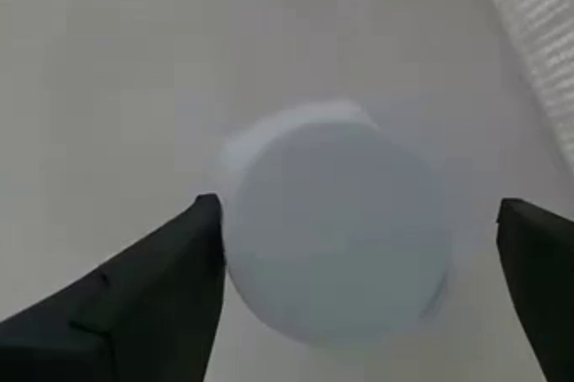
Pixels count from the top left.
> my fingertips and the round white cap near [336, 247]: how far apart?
1.3 centimetres
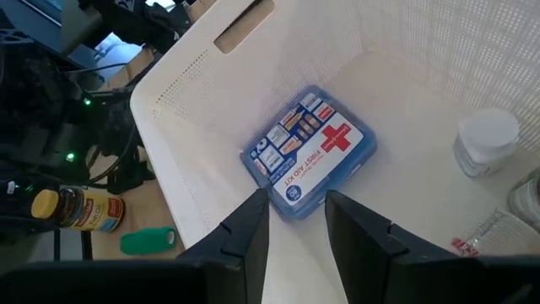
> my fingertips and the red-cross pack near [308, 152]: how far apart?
25.3 centimetres
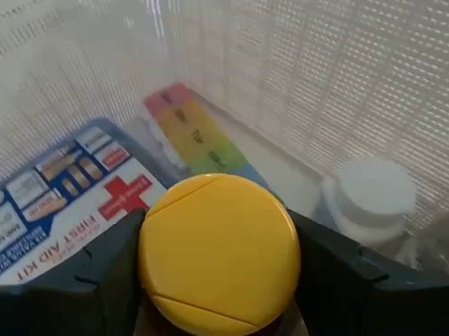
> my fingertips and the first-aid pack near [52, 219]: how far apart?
16.1 centimetres
